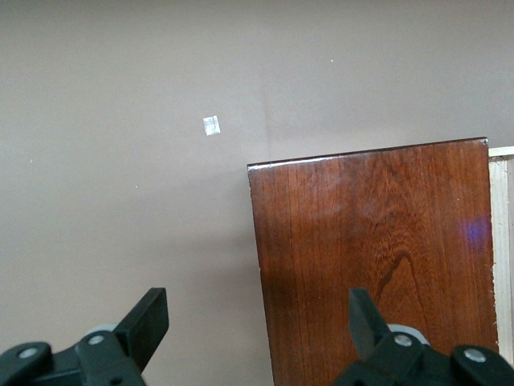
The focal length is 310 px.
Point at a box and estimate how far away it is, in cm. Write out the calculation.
Position in the image: (377, 257)
Endpoints: (261, 278), (492, 251)
Size in pixels = sqrt((492 - 261)^2 + (278 - 251)^2) = 233 px
Real size: about 25.5 cm
Distance from the camera = focal length * real size / size in pixels = 310 * 25.5 / 233 = 33.9 cm
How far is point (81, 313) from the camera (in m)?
0.56
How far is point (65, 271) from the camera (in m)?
0.56
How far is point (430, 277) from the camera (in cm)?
33.9
